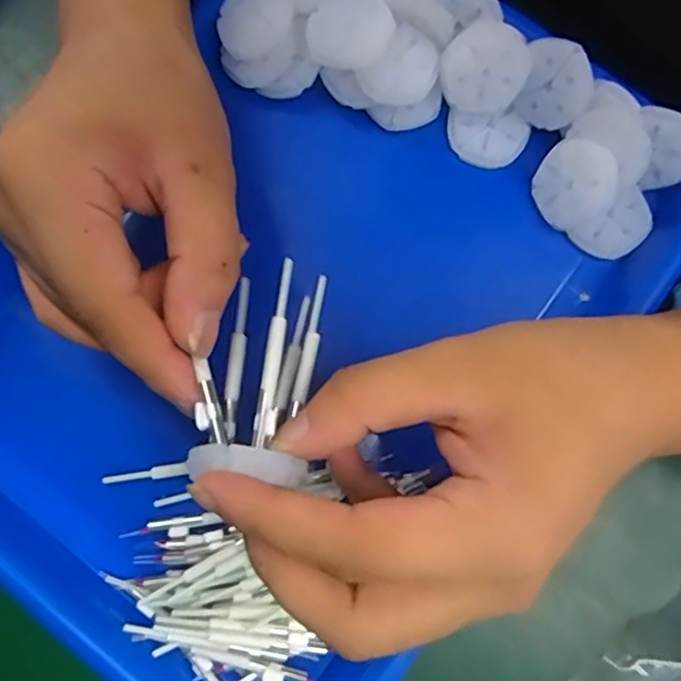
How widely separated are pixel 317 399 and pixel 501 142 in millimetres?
175

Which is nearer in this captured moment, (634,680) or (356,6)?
(634,680)

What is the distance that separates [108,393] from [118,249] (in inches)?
4.73

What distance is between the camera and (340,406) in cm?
18.7

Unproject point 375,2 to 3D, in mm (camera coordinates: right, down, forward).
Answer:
(16, -151, 282)

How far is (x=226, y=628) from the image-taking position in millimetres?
241

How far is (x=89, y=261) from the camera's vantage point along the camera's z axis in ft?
0.591

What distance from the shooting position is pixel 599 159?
0.273m

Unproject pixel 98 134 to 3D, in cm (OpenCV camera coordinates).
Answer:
(-7.2, -6.1, 18.3)

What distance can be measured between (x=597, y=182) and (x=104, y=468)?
9.76 inches

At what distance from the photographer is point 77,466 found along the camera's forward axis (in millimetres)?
270

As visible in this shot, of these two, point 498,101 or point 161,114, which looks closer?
point 161,114

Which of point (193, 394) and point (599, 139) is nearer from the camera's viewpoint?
point (193, 394)

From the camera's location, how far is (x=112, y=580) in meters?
0.256

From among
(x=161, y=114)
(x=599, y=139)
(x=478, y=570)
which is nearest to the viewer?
(x=478, y=570)

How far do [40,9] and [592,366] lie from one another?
0.317 meters

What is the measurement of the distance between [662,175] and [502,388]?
6.30 inches

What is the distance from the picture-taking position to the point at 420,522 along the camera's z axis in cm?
16.6

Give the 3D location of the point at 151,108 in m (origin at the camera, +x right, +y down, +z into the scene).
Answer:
(-0.060, -0.073, 0.195)

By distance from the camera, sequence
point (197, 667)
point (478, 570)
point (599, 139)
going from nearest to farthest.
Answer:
1. point (478, 570)
2. point (197, 667)
3. point (599, 139)

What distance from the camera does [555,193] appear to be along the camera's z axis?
0.288 meters

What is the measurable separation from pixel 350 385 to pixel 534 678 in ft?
0.569

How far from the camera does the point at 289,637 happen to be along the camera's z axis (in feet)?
0.806
